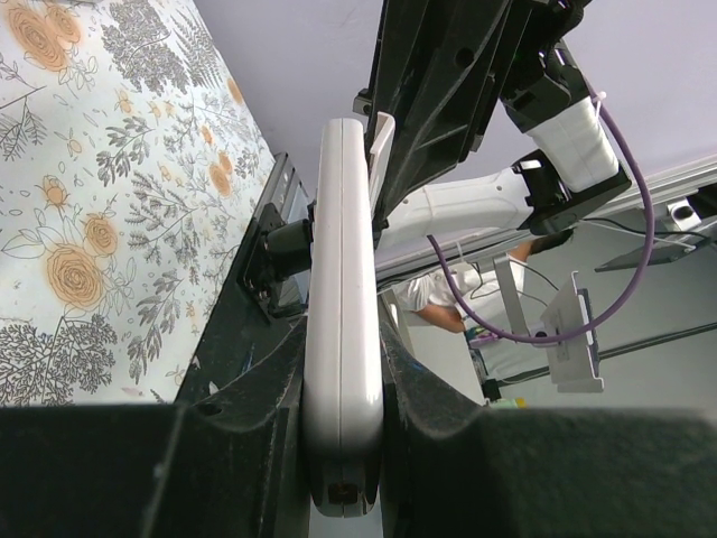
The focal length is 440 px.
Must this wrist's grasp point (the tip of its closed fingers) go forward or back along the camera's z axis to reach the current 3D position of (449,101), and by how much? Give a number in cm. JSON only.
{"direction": "forward", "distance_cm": 7.7}

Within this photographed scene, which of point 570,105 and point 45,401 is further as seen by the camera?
point 570,105

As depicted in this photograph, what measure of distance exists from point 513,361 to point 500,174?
9.725ft

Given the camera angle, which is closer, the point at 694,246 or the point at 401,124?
the point at 401,124

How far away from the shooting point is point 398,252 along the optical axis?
0.865 meters

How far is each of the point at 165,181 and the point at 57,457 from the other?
0.399 meters

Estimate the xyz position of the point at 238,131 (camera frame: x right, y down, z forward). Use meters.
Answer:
(-0.154, -0.195, 0.604)

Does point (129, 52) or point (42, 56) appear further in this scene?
point (129, 52)

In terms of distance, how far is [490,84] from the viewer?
0.226 meters

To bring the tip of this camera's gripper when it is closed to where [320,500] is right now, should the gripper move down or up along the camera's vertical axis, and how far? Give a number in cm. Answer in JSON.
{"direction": "down", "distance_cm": 3.2}

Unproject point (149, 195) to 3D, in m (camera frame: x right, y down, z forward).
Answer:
(-0.166, -0.064, 0.362)

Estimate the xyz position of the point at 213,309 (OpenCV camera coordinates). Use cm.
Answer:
(-12.5, 3.4, 40.3)

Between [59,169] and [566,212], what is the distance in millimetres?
502

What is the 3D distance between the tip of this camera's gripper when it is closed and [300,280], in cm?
49.3

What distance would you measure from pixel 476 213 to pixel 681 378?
133.77 inches

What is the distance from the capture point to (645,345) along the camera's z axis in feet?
10.405

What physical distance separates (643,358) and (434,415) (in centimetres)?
378.2

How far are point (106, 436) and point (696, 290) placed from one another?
165.51 inches

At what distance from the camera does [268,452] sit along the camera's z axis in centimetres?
6.2

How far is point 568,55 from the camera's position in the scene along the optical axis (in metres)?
0.314

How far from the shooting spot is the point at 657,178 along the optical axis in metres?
0.771

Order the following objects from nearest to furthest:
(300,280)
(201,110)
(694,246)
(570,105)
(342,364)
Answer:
(342,364)
(570,105)
(201,110)
(300,280)
(694,246)

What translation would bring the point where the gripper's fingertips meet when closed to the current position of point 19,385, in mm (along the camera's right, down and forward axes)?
(-159, 36, 61)

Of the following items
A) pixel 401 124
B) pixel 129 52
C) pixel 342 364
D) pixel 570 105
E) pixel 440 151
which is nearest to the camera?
pixel 342 364

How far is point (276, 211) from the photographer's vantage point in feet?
2.070

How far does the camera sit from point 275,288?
0.537 m

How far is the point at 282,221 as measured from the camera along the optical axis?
0.639 metres
